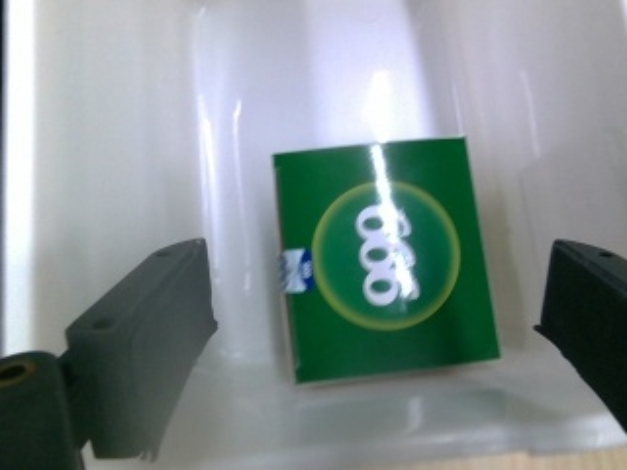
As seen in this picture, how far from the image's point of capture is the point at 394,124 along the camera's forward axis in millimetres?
238

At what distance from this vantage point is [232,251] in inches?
9.24

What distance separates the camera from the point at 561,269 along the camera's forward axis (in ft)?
0.284

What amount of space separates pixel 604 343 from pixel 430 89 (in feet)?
0.635

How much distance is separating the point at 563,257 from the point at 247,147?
0.616 feet

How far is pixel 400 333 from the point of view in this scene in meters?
0.147

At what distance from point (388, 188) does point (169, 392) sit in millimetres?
103

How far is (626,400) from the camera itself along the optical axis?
0.232ft

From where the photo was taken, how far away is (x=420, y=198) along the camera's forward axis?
15.3cm

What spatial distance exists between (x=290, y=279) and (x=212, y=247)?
0.314 ft

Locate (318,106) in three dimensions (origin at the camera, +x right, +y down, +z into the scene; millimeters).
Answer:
(3, -73, 242)

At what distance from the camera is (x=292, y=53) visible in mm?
247

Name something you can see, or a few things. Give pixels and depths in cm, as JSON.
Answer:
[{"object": "green box", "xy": [383, 257], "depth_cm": 15.1}]

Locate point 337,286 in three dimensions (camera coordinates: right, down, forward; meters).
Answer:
(0.009, 0.018, 0.151)

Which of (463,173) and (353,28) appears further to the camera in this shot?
(353,28)

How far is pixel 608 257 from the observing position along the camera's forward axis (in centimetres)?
8.1

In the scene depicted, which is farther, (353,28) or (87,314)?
(353,28)

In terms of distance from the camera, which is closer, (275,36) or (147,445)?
(147,445)
